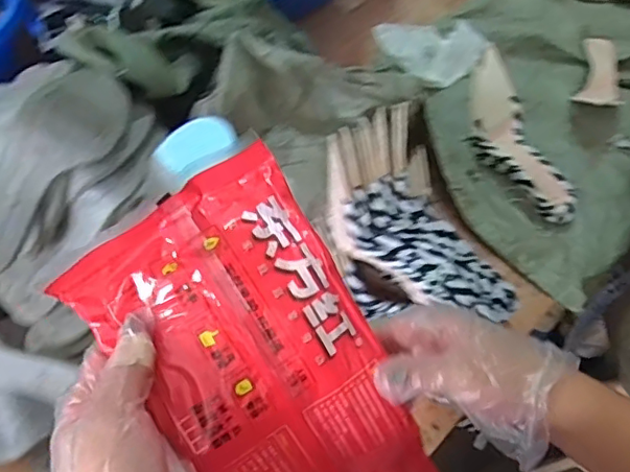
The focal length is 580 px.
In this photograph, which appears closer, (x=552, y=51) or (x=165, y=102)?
(x=165, y=102)

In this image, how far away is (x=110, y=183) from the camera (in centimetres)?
64.2

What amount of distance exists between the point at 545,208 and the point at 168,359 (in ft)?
2.203

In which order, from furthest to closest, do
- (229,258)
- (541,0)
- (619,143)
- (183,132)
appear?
(541,0) → (619,143) → (183,132) → (229,258)

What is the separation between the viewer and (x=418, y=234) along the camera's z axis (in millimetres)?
691

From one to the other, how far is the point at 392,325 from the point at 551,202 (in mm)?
558

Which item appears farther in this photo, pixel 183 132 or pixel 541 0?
pixel 541 0

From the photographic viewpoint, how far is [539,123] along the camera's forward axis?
0.966 meters

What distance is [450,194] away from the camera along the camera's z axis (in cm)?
85.7

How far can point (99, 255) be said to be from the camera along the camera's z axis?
1.138 feet

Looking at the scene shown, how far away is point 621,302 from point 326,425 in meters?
0.775

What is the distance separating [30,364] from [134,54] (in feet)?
1.166

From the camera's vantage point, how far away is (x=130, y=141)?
65.4 centimetres

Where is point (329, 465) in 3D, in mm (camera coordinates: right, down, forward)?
(10, 154, 386)

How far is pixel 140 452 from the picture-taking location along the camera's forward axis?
11.98 inches

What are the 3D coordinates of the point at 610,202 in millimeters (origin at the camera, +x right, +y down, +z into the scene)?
(461, -53, 879)

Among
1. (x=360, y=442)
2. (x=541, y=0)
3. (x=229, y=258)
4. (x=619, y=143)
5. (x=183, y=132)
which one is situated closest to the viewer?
(x=229, y=258)

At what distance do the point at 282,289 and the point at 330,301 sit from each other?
0.100 feet

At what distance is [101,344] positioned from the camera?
0.350m

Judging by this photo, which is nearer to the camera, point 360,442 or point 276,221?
point 276,221

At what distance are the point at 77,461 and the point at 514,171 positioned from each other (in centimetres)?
74.2

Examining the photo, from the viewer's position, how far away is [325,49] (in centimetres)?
113.4

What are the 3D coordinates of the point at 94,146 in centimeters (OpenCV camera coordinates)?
(-22.2, -9.0, 61.6)
